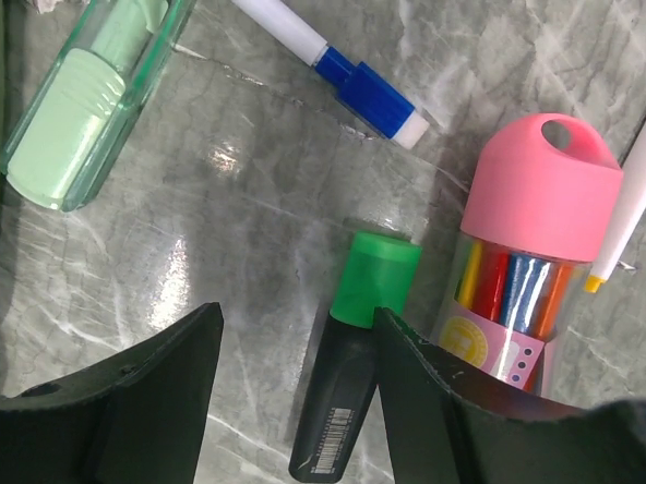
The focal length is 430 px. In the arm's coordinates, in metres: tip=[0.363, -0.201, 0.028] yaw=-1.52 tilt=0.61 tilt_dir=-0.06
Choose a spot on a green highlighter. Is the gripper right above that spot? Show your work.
Green highlighter: at (64, 146)
Spot straight below the gripper: (295, 298)
Offset right in the picture ≈ -0.070 m
Offset up in the picture ≈ 0.057 m
Picture right, in the arm's axes = (cos(yaw), sin(yaw)) = (cos(-1.52), sin(-1.52)) = (0.051, -0.999)
Picture up, in the arm's axes = (-sin(yaw), cos(yaw)) = (0.999, 0.051)
Move = offset right × picture right + offset up × picture up = -0.070 × (0.051, -0.999) + 0.057 × (0.999, 0.051) = (0.053, 0.073) m
Target = tip + move = (0.363, -0.201) + (0.053, 0.073) = (0.416, -0.128) m
Distance to move = √(0.053² + 0.073²) = 0.090 m
Lined up (within 0.02 m)? 0.090 ≥ 0.02, so no
